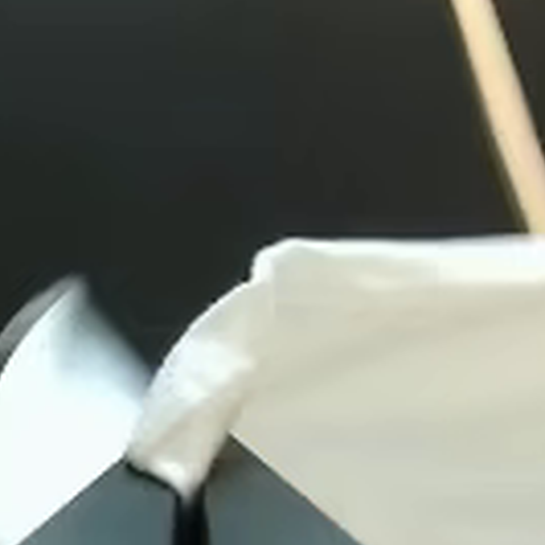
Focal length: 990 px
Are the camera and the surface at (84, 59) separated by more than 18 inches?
yes

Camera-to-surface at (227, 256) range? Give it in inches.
25.2

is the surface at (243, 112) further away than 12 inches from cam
yes

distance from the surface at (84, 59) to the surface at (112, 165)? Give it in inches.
3.3

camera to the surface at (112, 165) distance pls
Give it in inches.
25.7

